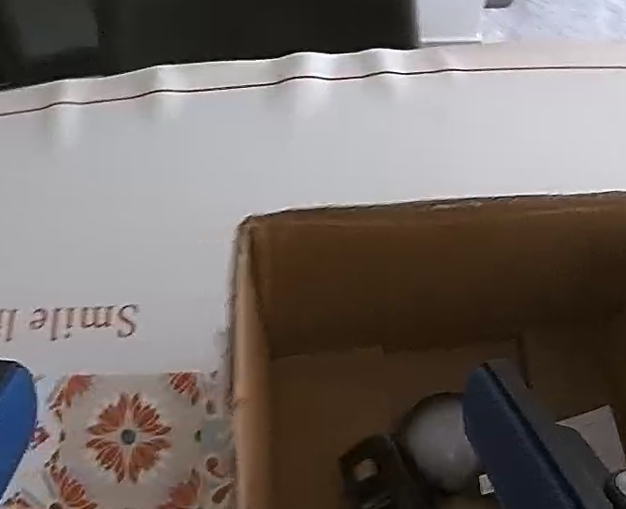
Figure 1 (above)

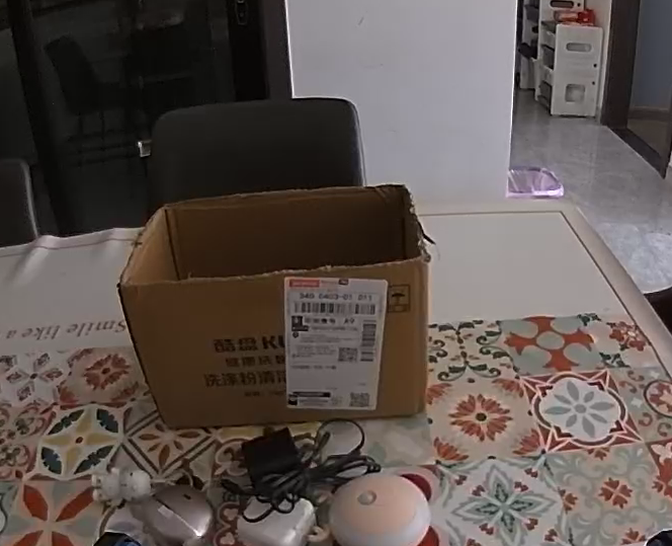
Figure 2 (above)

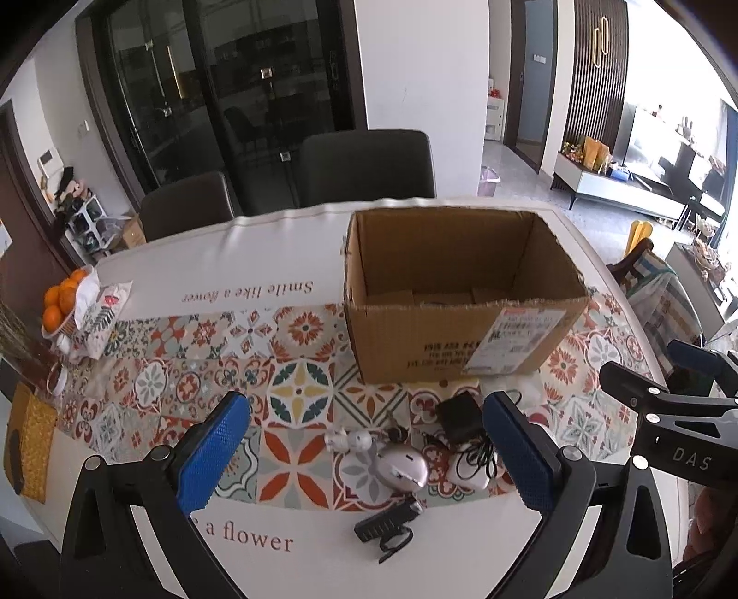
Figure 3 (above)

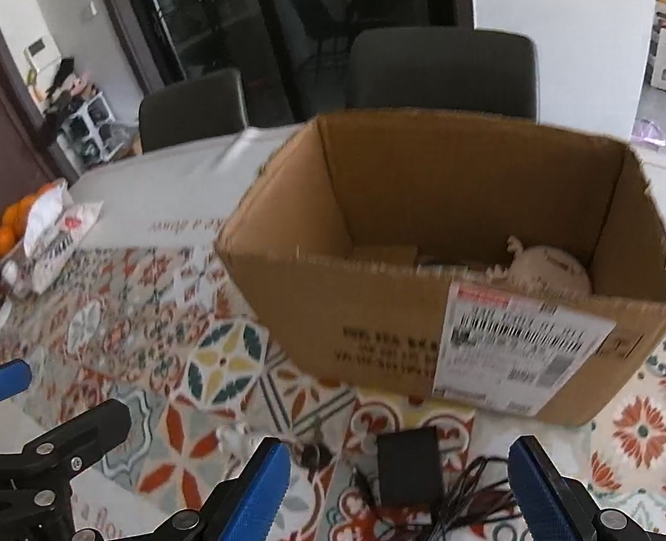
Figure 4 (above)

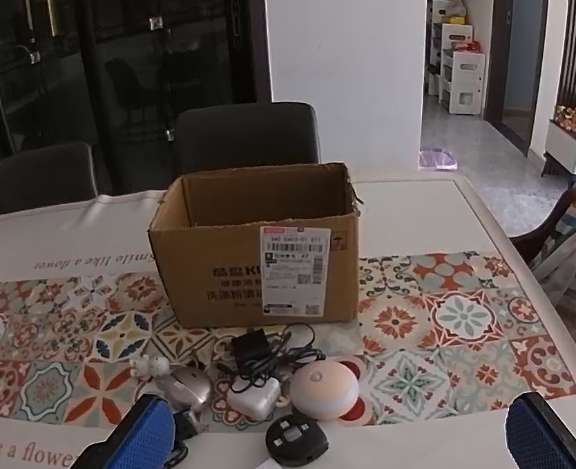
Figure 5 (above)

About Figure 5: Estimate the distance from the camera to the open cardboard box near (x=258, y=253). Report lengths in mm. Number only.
460
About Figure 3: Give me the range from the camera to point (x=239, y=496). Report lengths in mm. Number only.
261
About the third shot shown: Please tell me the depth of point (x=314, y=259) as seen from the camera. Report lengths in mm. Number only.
500
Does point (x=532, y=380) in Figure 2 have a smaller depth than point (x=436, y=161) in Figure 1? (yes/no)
No.
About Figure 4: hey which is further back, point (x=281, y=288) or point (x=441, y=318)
point (x=281, y=288)
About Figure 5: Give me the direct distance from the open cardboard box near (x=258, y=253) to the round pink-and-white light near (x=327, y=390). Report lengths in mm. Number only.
162
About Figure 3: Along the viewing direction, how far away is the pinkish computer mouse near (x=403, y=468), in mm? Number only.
252
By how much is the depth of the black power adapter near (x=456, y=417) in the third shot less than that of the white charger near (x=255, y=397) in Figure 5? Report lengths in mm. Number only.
127
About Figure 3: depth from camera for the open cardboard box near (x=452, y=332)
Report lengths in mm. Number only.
242
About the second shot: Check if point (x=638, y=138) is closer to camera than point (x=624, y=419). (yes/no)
No.
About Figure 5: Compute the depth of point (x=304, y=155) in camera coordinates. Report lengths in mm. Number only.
1023
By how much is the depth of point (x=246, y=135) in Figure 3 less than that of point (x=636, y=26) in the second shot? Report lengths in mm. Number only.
2057
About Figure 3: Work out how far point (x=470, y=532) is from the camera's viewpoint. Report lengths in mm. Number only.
220
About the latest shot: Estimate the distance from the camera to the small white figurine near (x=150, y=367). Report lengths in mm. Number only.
461
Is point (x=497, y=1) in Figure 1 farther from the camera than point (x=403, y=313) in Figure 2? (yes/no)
Yes.
